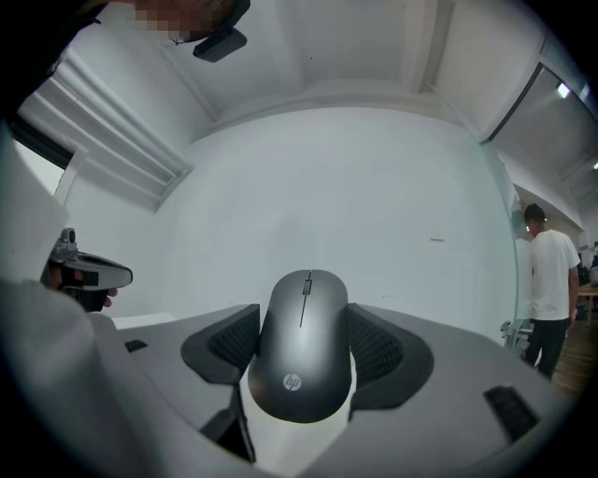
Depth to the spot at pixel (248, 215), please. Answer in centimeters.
80.0

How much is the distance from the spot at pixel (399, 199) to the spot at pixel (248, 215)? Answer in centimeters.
84.3

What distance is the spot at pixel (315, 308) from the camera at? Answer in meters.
0.086

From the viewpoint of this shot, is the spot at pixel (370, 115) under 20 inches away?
no

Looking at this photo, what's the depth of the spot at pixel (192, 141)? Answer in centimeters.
133.7

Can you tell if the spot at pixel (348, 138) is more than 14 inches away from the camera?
yes

